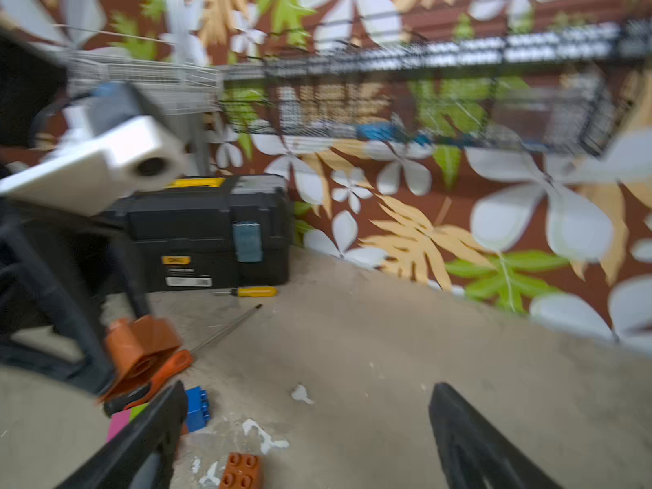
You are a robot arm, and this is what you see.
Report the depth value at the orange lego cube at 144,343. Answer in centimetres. 13.0 cm.
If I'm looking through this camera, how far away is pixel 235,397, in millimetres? 356 mm.
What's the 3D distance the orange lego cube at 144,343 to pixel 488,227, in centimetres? 55.8 cm.
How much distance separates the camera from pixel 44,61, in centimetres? 15.4 cm.
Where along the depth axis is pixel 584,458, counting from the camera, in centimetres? 31.5 cm.
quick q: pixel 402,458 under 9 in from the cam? No.
